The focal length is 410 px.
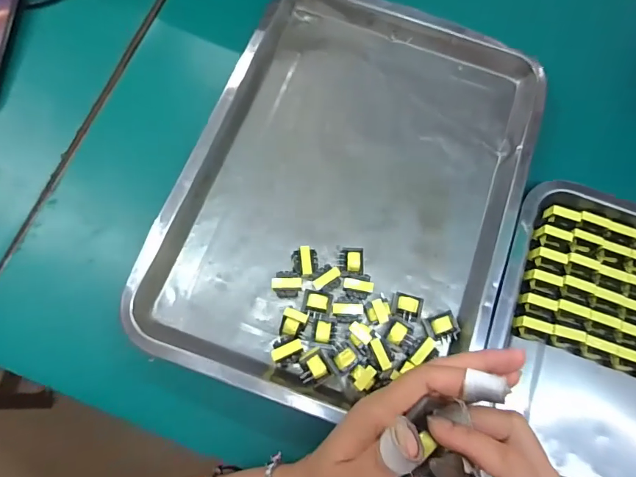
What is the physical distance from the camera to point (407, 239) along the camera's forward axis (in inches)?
14.57

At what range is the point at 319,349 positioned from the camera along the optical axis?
32.3 centimetres

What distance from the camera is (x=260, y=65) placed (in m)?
0.40

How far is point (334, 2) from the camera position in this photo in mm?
409

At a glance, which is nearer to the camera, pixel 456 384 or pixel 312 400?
pixel 456 384

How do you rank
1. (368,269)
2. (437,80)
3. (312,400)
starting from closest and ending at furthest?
1. (312,400)
2. (368,269)
3. (437,80)

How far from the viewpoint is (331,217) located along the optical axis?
37.7 cm

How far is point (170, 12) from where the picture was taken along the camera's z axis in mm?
431

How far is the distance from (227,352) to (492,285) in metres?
0.22

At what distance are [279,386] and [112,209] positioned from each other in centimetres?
23.0

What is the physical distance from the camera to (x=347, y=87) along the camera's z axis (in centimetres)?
40.1

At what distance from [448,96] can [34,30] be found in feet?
1.41

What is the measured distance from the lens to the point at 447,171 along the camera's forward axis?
1.249 feet

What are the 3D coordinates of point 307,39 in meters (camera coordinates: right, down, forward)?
(-0.010, -0.200, 0.410)

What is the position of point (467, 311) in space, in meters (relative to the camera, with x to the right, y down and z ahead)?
(0.125, 0.061, 0.341)

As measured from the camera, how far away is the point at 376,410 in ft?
0.76

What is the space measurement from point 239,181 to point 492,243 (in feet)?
0.76

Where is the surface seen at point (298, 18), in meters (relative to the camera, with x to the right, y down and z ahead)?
(-0.020, -0.231, 0.427)

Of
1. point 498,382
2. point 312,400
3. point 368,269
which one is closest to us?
point 498,382

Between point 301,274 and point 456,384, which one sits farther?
point 301,274

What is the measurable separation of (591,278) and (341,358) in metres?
0.22

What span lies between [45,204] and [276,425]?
0.28 meters

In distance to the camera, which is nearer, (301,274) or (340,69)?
(301,274)
